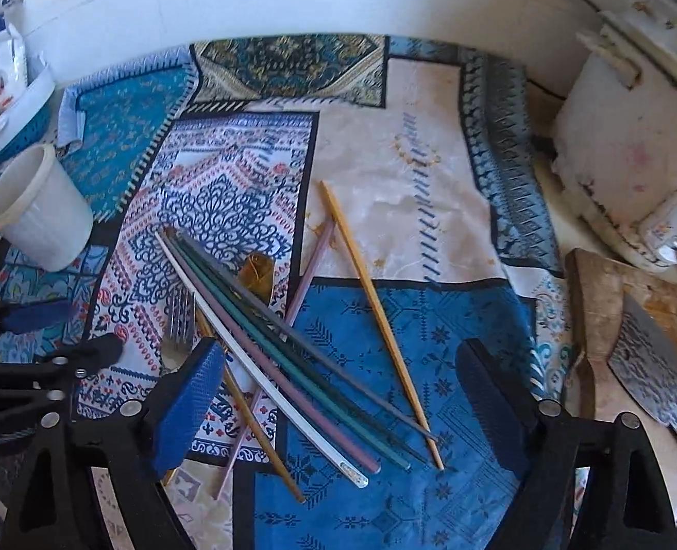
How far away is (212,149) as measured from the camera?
0.287 meters

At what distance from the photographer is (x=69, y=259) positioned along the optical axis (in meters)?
0.218

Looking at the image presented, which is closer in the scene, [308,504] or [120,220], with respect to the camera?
[308,504]

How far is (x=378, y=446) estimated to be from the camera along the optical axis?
0.586ft

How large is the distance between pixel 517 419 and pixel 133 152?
1.284 feet

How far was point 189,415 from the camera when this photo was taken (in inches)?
3.27

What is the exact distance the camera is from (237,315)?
205 mm

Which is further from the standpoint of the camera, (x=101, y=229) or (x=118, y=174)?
(x=118, y=174)

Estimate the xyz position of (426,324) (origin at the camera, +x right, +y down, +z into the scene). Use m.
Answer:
(0.063, 0.036, 0.220)

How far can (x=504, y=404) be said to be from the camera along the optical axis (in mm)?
75

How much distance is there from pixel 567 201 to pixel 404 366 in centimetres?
26.2

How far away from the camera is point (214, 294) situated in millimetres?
211

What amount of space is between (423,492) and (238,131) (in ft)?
1.179

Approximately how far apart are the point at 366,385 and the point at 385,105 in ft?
0.983

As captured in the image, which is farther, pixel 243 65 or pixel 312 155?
pixel 243 65

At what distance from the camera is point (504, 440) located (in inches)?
2.83

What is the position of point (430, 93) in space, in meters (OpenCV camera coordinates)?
(0.111, -0.216, 0.325)

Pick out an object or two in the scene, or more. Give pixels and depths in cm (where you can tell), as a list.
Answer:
- cooker (657, 151)
- chopsticks (270, 347): 19.9 cm
- chopping board (600, 330): 20.0 cm
- cup (39, 212)
- spoon (256, 271): 21.8 cm
- cloth (399, 186): 27.0 cm
